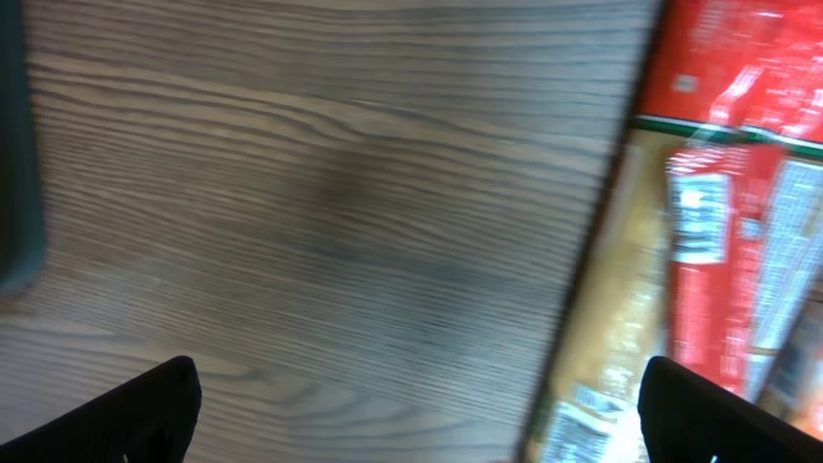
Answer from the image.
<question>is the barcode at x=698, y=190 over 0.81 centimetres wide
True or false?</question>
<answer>true</answer>
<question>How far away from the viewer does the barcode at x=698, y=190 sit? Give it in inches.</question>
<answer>5.8 inches</answer>
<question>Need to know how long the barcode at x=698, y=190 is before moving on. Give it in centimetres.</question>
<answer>3.3 centimetres</answer>
